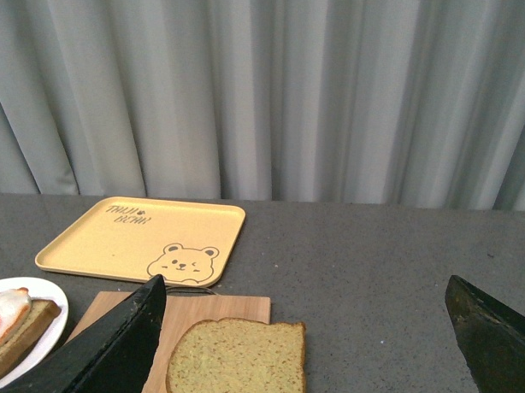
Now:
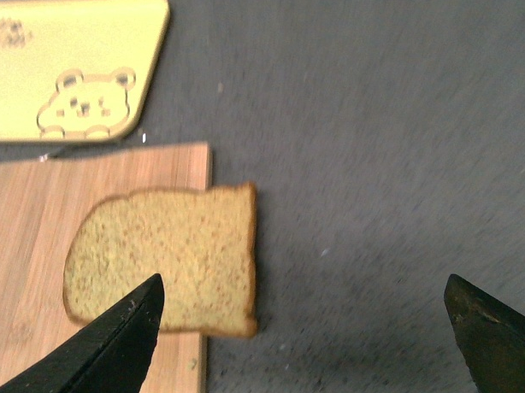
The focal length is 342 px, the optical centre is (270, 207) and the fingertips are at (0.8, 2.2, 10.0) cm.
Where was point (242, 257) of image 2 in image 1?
[297, 369]
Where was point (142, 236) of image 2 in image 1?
[227, 347]
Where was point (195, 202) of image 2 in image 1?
[264, 330]
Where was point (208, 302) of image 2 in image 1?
out of view
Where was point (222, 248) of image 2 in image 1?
[283, 361]
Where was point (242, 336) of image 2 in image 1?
out of view
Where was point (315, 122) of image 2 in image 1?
[341, 295]
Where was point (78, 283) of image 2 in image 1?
[178, 373]
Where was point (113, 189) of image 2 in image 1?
[202, 317]
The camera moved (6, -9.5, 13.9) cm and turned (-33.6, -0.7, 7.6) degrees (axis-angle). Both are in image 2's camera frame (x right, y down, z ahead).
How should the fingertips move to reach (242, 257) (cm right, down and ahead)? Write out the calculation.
Match in image 1: (297, 369)
Lens distortion: small
With the camera's turn undone = (297, 369) rotated by (33.6, 0.7, -7.6) degrees = (305, 153)
Shift in y = 153 - 257 = -104 px
Pixels from centre = 153 - 207 = -54 px
Depth = (focal length * move down - pixels from centre * move ahead) / shift = (342 * (-9.5) - (-54) * 13.9) / (-104) = (-3249 - (-750.6)) / (-104) = -2498.4 / (-104) = 24.0 cm
Right of the camera = (x - centre x) * depth / focal length = (242 - 270) * 24.0 / 342 = -2.0 cm
Down from the camera = (y - centre y) * depth / focal length = (257 - 207) * 24.0 / 342 = 3.5 cm
Offset = (right, down, depth) - fingertips = (-2.0, 3.5, 24.0) - (0.8, 2.2, 10.0) = (-2.8, 1.3, 14.0) cm
Would the fingertips close on that exact spot? no
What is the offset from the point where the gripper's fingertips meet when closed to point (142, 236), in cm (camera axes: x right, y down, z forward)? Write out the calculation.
Match in image 1: (227, 347)
Lens distortion: small
With the camera's turn undone = (227, 347) rotated by (33.6, 0.7, -7.6) degrees = (238, 143)
Shift in x = 238 - 142 = 96 px
Pixels from centre = 238 - 270 = -32 px
Depth = (focal length * move right - pixels from centre * move ahead) / shift = (342 * 6 - (-32) * 13.9) / 96 = (2052 - (-444.8)) / 96 = 2496.8 / 96 = 26.0 cm
Right of the camera = (x - centre x) * depth / focal length = (142 - 270) * 26.0 / 342 = -9.7 cm
Down from the camera = (y - centre y) * depth / focal length = (236 - 207) * 26.0 / 342 = 2.2 cm
Offset = (right, down, depth) - fingertips = (-9.7, 2.2, 26.0) - (0.8, 2.2, 10.0) = (-10.5, 0.0, 16.0) cm
Would the fingertips close on that exact spot? no
